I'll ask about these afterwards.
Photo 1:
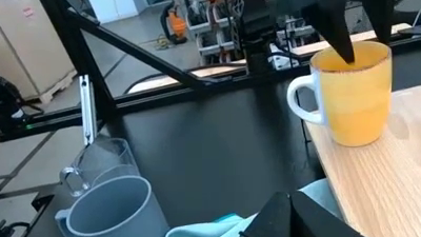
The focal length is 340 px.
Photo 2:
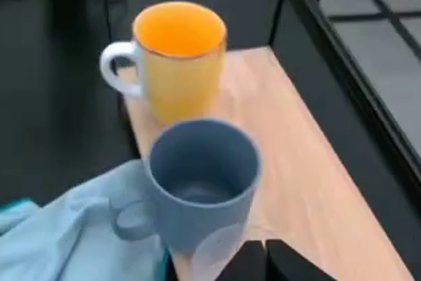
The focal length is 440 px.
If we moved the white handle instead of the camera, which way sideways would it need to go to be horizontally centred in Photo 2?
right
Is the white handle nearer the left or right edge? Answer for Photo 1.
right
